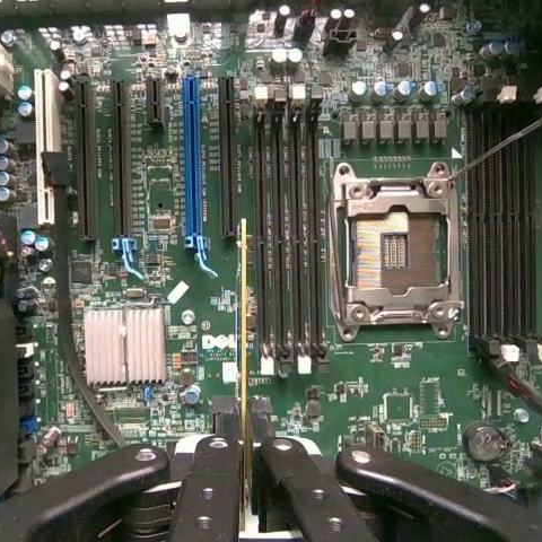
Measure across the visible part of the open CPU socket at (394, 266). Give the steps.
True span ≈ 8.4 cm
Opposite edges: (393, 178), (396, 323)
Span in the image = √((396 − 393)² + (323 − 178)²) = 145 px
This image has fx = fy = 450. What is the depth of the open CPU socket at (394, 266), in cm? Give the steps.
Distance from the camera = focal length × true span ÷ span in the image = 450 × 8.4 ÷ 145 = 26.1 cm
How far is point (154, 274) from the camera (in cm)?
26.3
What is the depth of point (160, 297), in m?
0.263
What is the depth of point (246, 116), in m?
0.260
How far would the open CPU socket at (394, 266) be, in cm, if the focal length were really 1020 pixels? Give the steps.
Distance from the camera = focal length × true span ÷ span in the image = 1020 × 8.4 ÷ 145 = 59.1 cm
